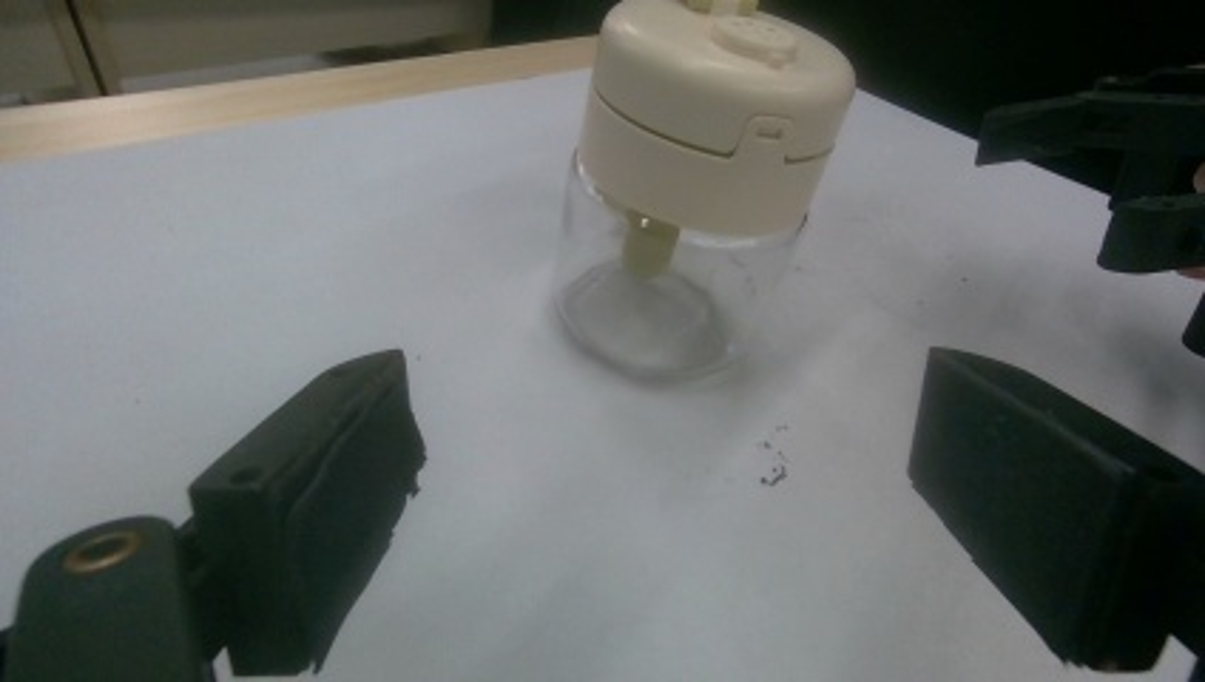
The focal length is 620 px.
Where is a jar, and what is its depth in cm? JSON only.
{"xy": [720, 86], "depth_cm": 15.9}
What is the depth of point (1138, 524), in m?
0.060
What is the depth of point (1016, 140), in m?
0.261
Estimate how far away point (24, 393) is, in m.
0.182
